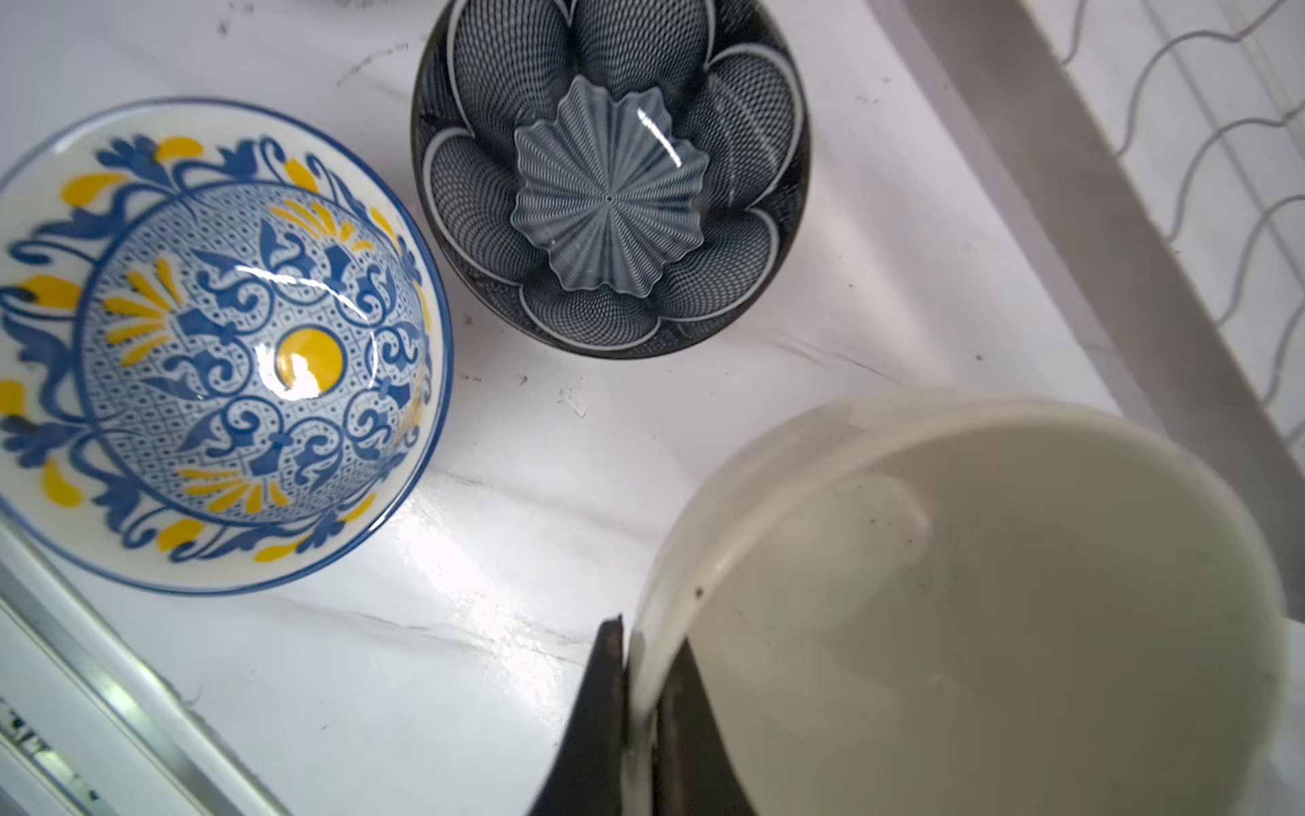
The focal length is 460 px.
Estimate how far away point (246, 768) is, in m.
0.173
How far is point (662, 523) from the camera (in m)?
0.193
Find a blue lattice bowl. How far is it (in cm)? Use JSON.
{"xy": [228, 352], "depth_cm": 15.9}
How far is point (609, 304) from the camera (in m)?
0.160
